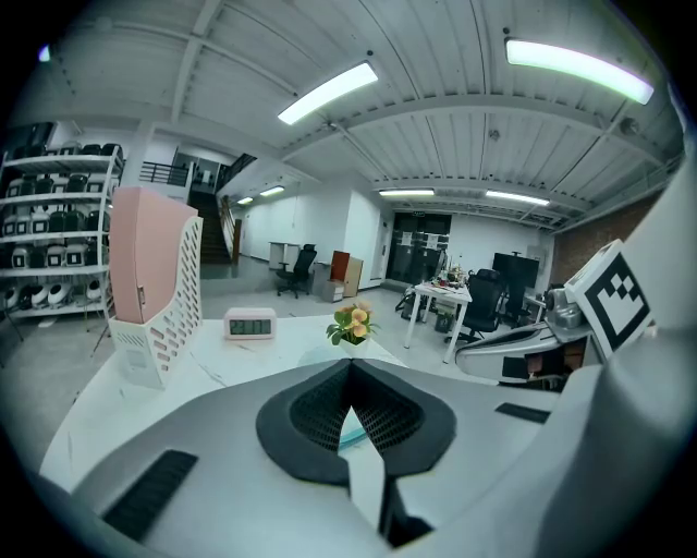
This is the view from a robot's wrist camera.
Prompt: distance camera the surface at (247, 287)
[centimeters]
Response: 291.6

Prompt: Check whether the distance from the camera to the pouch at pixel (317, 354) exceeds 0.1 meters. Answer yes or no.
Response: yes

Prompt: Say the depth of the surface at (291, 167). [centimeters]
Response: 289.3

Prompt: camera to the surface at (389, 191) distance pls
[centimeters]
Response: 318.6

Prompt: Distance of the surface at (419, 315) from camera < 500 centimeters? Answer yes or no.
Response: yes

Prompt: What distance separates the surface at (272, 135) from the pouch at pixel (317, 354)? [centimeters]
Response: 339.8

